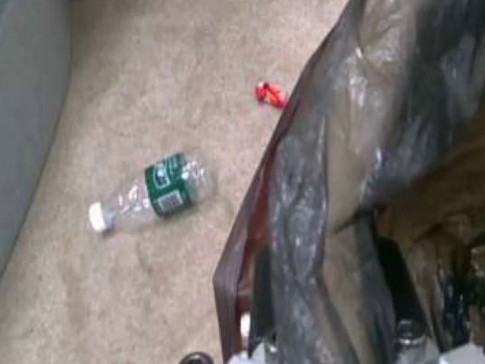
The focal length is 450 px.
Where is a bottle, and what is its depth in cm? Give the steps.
Pixel: (177, 183)
Endpoints: (91, 225), (207, 167)
Span in the image = √((207 − 91)² + (225 − 167)²) = 130 px
Actual span ≈ 19.1 cm
Distance = focal length × actual span ÷ span in the image = 450 × 19.1 ÷ 130 = 66.1 cm
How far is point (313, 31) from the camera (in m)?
0.885
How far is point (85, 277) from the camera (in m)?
0.685
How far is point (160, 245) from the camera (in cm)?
69.3
